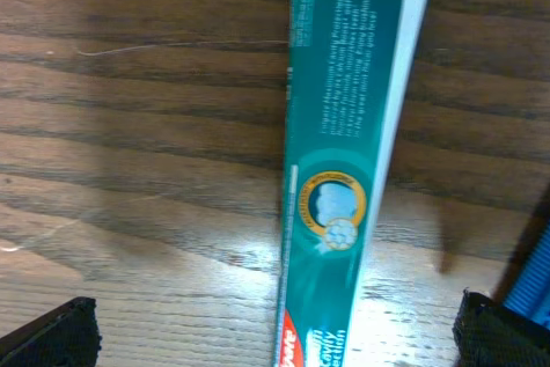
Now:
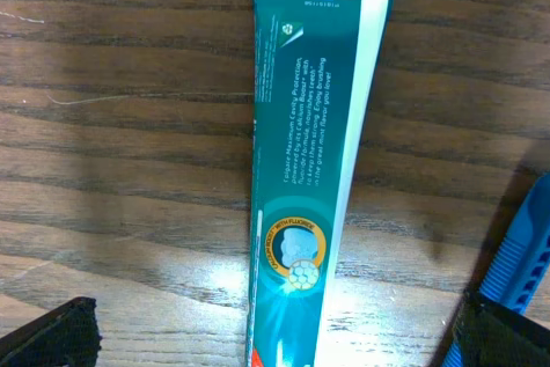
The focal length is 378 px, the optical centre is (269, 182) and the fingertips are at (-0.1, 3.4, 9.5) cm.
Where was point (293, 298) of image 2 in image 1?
[329, 259]
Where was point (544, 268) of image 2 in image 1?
out of view
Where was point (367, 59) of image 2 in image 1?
out of view
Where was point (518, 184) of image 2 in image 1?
out of view
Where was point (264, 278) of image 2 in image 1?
[298, 237]
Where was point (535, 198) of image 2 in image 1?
out of view
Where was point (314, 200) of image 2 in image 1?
[354, 153]
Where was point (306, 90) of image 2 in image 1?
[348, 32]
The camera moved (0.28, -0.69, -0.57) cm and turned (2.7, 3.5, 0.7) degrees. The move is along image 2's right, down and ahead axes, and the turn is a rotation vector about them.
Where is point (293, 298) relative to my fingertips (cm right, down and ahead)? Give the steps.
Same point in image 1: (329, 259)
Lens distortion: small
Corrected for the turn = (329, 259) rotated by (-2.7, -3.5, -0.7) degrees = (307, 276)
Disparity in y = 276 - 298 = -22 px
Pixels from centre = 276 - 182 = 94 px
Depth = (focal length * move down - pixels from centre * move ahead) / disparity = (378 * (-0.69) - 94 * (-0.57)) / (-22) = (-260.82 - (-53.58)) / (-22) = -207.24 / (-22) = 9.4 cm
Right of the camera = (x - centre x) * depth / focal length = (293 - 269) * 9.4 / 378 = 0.6 cm
Down from the camera = (y - centre y) * depth / focal length = (298 - 182) * 9.4 / 378 = 2.9 cm
From the fingertips = (right, down, depth) - fingertips = (0.6, 2.9, 9.4) - (-0.1, 3.4, 9.5) = (0.7, -0.5, -0.1) cm
Between the fingers? yes
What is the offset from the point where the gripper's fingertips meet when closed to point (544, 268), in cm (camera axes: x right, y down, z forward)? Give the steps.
Same point in image 1: out of view, so can't triangulate
Estimated depth ~ 9.8 cm
Right of the camera = (x - centre x) * depth / focal length = (544 - 269) * 9.8 / 378 = 7.1 cm
Down from the camera = (y - centre y) * depth / focal length = (268 - 182) * 9.8 / 378 = 2.2 cm
From the fingertips = (right, down, depth) - fingertips = (7.1, 2.2, 9.8) - (-0.1, 3.4, 9.5) = (7.2, -1.2, 0.3) cm
Between the fingers? no
